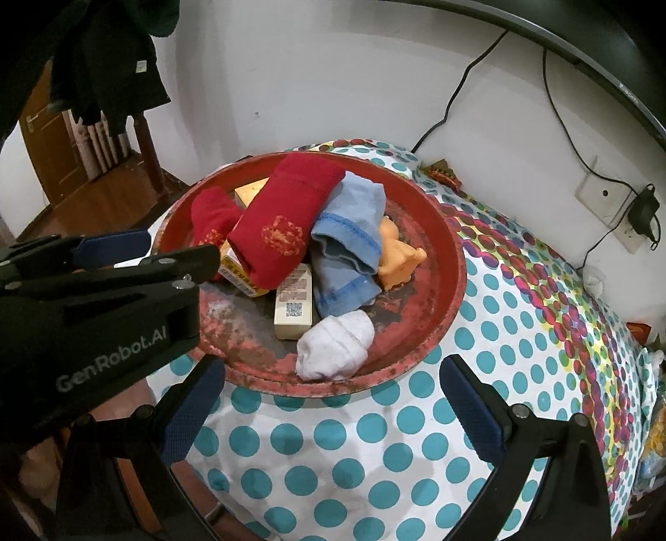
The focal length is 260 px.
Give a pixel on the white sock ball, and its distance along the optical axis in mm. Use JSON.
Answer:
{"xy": [335, 348], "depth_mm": 176}

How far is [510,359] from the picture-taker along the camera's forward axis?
219mm

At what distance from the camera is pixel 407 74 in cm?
32.0

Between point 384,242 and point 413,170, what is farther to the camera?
point 413,170

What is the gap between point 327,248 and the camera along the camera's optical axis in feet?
0.659

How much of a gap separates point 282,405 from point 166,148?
5.129 feet

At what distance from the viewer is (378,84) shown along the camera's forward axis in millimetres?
363

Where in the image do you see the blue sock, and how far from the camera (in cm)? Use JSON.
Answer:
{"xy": [350, 246], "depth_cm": 18.9}

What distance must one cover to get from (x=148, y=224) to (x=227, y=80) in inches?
19.11

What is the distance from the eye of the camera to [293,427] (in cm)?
17.3

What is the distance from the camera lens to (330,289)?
0.209 m

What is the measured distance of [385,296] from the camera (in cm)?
25.2

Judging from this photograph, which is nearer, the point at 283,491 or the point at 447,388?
the point at 447,388

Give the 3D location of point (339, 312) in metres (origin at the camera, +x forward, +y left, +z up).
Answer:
(0.211, -0.005, -0.025)

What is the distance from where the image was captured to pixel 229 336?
0.692 feet

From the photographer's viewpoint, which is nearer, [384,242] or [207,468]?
[207,468]

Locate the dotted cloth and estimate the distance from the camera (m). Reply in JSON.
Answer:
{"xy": [375, 458], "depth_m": 0.162}

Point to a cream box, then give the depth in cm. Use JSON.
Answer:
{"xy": [294, 306], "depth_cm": 20.2}

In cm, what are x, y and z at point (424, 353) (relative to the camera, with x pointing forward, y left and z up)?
(17.9, -6.9, -5.4)

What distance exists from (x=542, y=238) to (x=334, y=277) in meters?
0.413

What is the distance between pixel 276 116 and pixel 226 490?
0.724m

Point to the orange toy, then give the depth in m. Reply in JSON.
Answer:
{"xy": [400, 256], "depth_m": 0.222}
